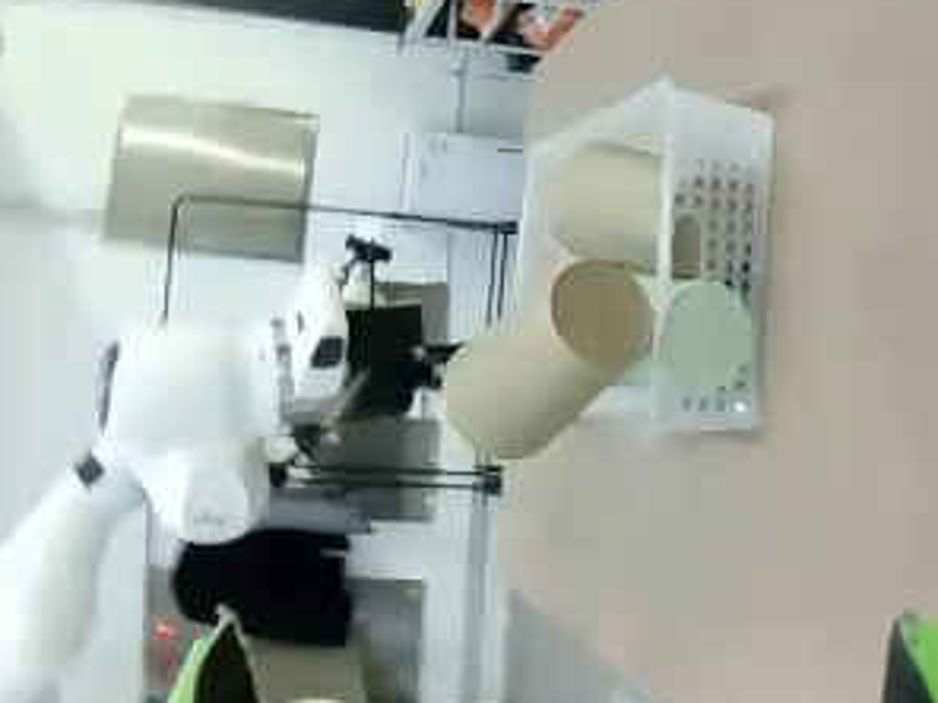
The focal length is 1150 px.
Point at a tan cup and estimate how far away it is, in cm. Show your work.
Pixel: (537, 368)
Edge pixels: (510, 314), (588, 401)
Apparent span = √((588 − 510)² + (401 − 314)²) = 117 px
True span ≈ 6.6 cm
Distance from the camera = focal length × true span / apparent span = 1150 × 6.6 / 117 = 64.9 cm
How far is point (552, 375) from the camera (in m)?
0.64
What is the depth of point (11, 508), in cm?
403.4
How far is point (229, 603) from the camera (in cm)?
404.5
